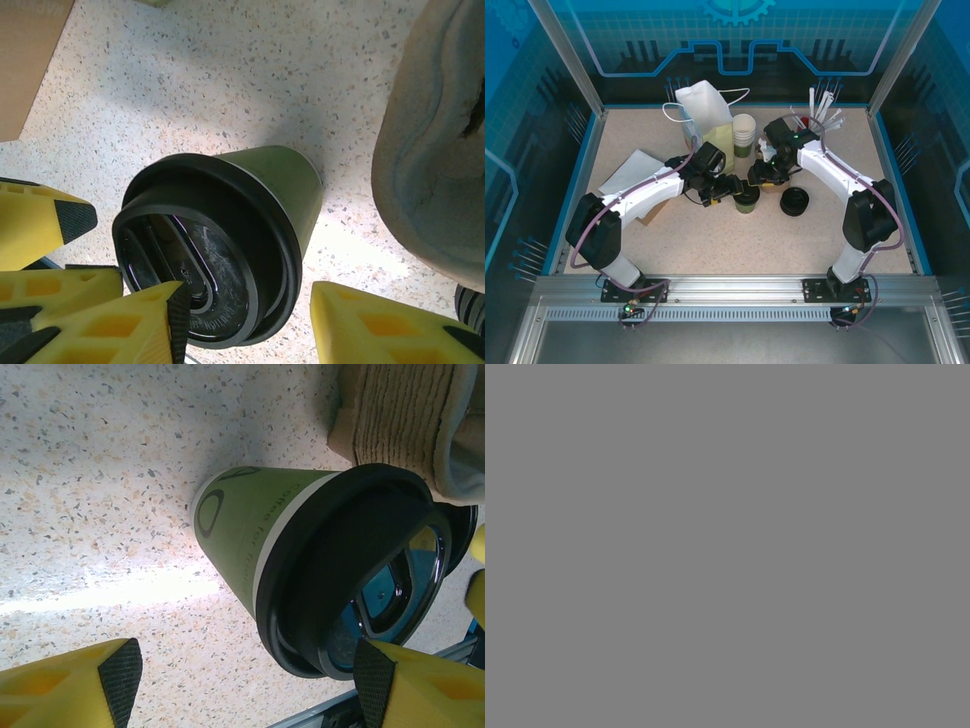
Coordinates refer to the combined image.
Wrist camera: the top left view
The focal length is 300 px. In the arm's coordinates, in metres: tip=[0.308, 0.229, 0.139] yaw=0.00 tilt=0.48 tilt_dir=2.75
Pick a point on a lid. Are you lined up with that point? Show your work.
Lid: at (208, 266)
Going straight down, the gripper lands at: (255, 285)
Gap right in the picture: about -0.019 m
Gap up in the picture: about 0.001 m
Picture right, in the arm's axes = (cos(yaw), sin(yaw)) = (cos(0.00), sin(0.00)) = (1.000, 0.000)
Picture up, in the arm's axes = (-sin(yaw), cos(yaw)) = (0.000, 1.000)
Move = gap right * picture right + gap up * picture up = -0.019 * (1.000, 0.000) + 0.001 * (0.000, 1.000) = (-0.019, 0.001) m
Target = tip + move = (0.308, 0.229) + (-0.019, 0.001) = (0.289, 0.230) m
Length of the move = sqrt((-0.019)^2 + 0.001^2) = 0.019 m
Lined up (within 0.02 m)? 0.019 < 0.02, so yes
